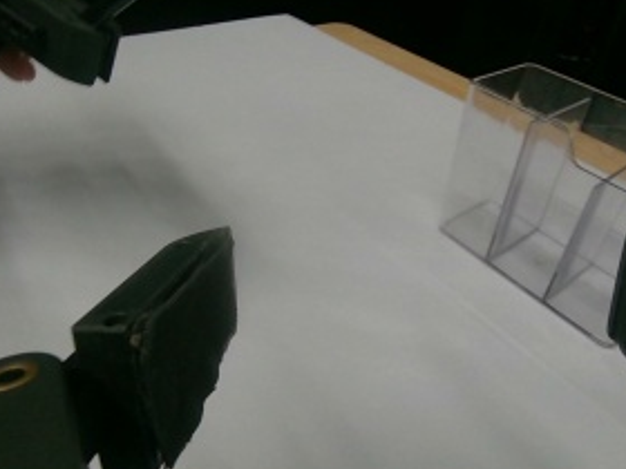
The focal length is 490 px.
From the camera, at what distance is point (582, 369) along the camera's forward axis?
0.746 ft

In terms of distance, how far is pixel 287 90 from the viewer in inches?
18.59

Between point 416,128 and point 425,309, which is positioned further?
point 416,128

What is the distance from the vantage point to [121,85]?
0.464 m

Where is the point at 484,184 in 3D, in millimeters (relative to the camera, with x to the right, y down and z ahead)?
(97, -29, 267)

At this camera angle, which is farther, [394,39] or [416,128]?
[394,39]

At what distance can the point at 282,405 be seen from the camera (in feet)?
0.708

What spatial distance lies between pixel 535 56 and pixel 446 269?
4.510 feet

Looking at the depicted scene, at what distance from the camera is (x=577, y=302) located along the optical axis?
241 millimetres

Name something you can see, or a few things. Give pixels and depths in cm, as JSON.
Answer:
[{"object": "organiser", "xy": [584, 179], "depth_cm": 21.3}]

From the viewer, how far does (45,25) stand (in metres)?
0.201

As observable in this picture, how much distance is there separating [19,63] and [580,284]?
11.97 inches

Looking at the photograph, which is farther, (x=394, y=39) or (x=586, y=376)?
(x=394, y=39)

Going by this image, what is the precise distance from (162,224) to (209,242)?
238mm

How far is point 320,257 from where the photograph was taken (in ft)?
0.950

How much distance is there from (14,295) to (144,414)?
236 millimetres

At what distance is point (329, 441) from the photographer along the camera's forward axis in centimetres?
20.3

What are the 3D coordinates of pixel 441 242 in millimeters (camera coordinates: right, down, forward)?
(82, 5, 303)
